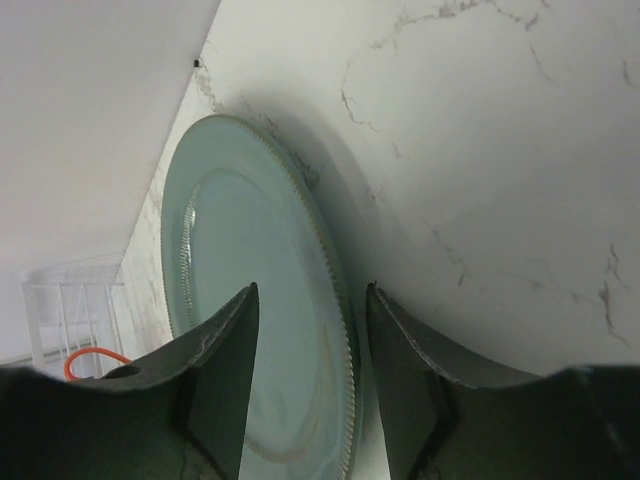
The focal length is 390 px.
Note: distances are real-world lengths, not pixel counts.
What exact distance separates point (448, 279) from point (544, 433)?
0.288 feet

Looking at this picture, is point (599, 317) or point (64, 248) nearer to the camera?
point (599, 317)

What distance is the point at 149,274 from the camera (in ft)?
1.416

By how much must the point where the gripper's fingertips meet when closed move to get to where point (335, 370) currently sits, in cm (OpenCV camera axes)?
(0.9, 3.0, 0.5)

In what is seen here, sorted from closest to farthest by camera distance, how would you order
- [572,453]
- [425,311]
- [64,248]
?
[572,453] < [425,311] < [64,248]

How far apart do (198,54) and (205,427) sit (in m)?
0.243

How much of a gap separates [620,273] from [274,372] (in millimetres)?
167

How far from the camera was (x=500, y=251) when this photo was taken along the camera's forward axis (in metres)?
0.111

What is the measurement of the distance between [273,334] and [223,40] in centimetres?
16.9

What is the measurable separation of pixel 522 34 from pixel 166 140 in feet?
0.958

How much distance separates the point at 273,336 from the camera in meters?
0.208

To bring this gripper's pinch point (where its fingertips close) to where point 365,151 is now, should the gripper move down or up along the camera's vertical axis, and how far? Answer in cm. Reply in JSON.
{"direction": "up", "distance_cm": 5.4}

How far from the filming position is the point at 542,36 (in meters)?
0.095

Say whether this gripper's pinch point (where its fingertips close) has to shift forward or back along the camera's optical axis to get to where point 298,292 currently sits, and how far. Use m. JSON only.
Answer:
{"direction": "forward", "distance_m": 0.034}

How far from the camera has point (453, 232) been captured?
0.122m

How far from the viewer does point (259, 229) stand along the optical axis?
20.3cm

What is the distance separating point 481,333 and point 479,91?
71mm

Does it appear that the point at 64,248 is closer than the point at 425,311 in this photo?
No

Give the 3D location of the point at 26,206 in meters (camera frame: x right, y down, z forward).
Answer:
(-0.261, -0.031, 0.346)

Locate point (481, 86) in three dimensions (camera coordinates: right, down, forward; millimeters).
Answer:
(46, -43, 108)

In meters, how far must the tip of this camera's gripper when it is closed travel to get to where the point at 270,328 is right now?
0.070

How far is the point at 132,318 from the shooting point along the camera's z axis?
541mm

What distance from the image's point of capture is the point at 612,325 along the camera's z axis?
0.091 meters

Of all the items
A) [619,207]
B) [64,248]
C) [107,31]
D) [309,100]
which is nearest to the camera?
[619,207]

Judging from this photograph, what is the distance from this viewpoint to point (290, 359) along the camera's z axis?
19.7cm

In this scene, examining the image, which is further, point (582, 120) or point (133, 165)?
point (133, 165)

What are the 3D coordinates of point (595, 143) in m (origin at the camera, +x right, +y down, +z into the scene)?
(0.064, -0.022, 0.089)
